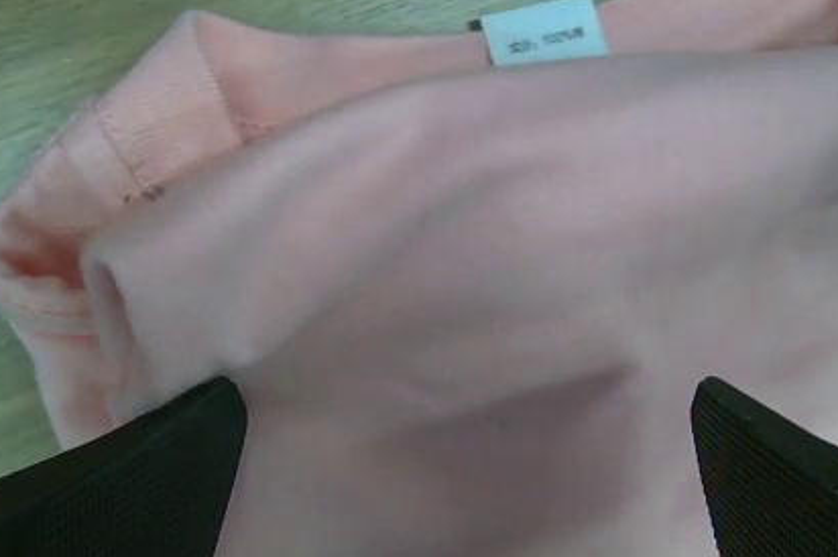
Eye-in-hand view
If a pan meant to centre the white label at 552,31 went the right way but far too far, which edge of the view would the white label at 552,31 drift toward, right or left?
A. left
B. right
A.
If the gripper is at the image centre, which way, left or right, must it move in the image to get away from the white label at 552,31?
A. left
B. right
A.
